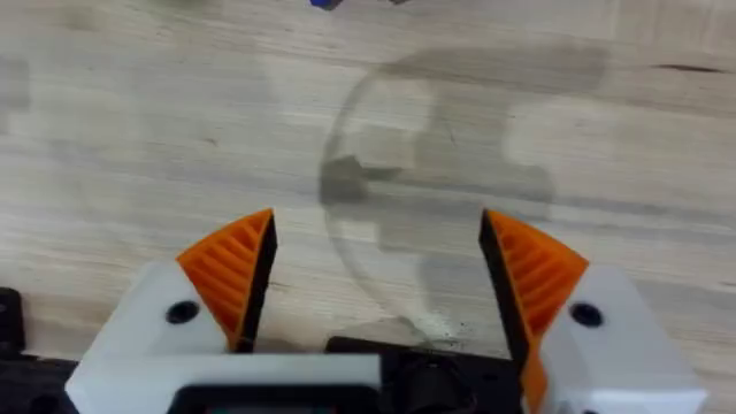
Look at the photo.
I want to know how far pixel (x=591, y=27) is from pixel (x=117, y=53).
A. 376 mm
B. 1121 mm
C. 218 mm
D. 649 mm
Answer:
A. 376 mm
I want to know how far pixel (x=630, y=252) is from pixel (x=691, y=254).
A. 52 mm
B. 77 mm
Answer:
A. 52 mm
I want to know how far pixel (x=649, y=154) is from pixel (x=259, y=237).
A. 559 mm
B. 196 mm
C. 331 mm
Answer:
C. 331 mm
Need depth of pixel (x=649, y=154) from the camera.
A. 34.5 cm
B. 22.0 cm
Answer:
A. 34.5 cm
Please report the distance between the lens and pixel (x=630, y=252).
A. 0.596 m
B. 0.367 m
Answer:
B. 0.367 m
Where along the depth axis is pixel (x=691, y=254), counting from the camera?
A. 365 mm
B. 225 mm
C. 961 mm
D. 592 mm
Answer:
A. 365 mm
